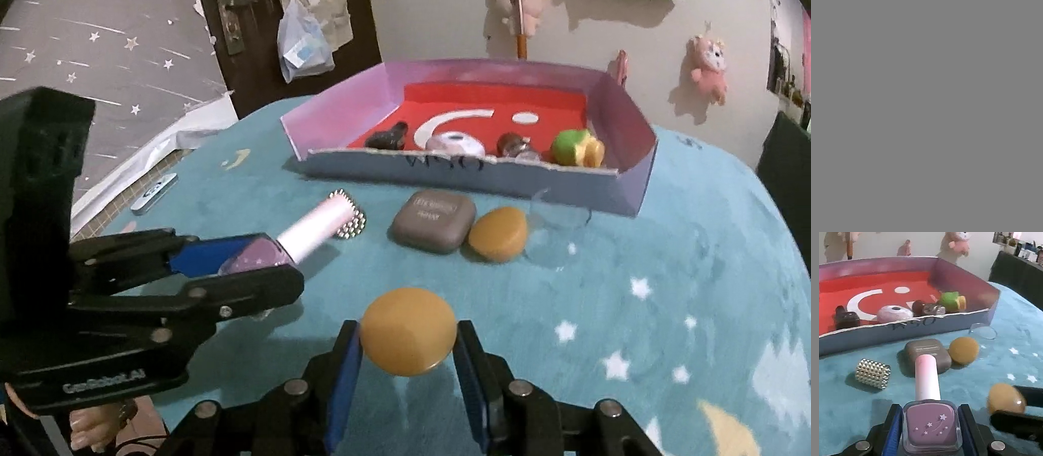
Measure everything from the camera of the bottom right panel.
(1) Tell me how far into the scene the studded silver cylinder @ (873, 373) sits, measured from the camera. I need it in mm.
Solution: 178 mm.
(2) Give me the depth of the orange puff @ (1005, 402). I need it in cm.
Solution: 14.2 cm.
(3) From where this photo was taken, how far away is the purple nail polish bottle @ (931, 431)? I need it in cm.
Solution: 10.2 cm.
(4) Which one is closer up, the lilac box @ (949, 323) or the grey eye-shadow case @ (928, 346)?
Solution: The grey eye-shadow case.
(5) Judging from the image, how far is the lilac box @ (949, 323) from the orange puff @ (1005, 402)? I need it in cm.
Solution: 15.1 cm.
